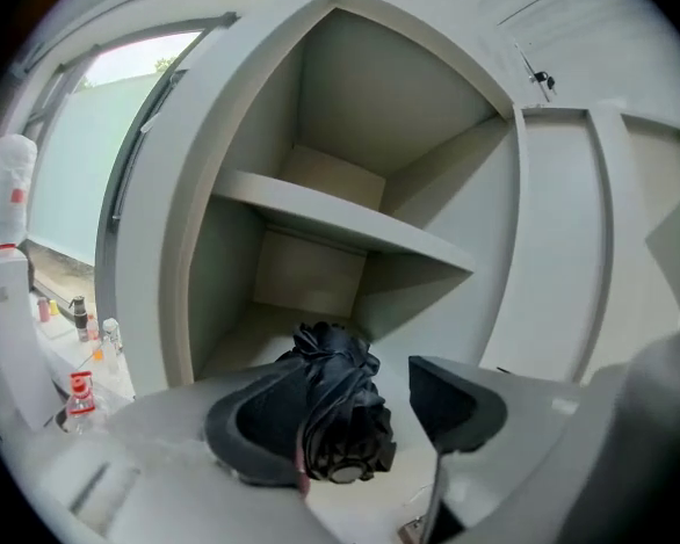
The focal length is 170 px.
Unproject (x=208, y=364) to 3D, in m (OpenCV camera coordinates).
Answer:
(-0.161, 0.113, 0.173)

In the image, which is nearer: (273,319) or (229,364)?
(229,364)

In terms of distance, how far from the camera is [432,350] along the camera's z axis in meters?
0.217

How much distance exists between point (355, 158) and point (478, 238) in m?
0.366

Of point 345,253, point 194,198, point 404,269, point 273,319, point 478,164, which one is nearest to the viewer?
point 194,198

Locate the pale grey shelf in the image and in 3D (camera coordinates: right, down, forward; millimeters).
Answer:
[348, 218], at (6, -40, 127)

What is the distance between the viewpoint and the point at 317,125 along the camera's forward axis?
0.994 ft

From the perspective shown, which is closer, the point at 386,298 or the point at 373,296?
the point at 386,298

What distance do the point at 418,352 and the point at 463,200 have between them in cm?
23.8

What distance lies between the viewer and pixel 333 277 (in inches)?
19.05

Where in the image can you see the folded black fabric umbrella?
(338, 399)

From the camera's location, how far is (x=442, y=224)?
0.245 metres

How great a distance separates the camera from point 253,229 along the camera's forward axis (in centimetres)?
29.1

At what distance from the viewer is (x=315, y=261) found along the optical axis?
464 millimetres

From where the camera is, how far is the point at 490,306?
15.2cm

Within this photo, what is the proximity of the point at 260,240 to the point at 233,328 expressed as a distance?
0.202 meters

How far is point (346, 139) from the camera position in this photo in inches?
13.10

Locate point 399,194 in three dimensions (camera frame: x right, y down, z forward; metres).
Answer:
(0.143, -0.188, 0.385)

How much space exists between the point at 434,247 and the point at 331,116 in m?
0.311
